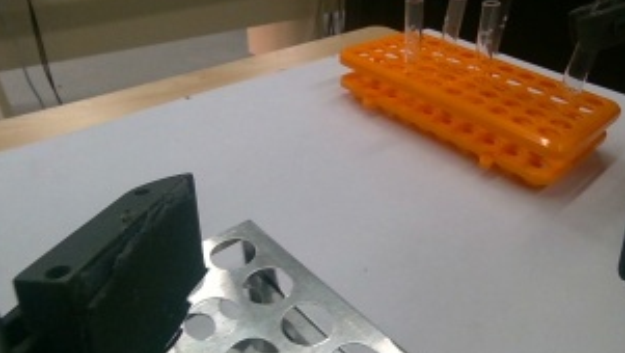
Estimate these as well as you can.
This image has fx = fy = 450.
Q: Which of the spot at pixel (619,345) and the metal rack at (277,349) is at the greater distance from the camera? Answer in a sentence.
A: The spot at pixel (619,345) sits farther back.
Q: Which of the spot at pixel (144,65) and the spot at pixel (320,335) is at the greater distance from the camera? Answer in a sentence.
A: The spot at pixel (144,65) sits farther back.
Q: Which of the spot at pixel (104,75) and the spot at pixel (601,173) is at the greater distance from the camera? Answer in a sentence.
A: The spot at pixel (104,75) sits farther back.
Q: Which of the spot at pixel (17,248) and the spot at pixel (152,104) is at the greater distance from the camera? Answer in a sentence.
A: The spot at pixel (152,104) sits farther back.
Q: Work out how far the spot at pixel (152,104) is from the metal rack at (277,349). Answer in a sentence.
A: My estimate is 40.8 centimeters.
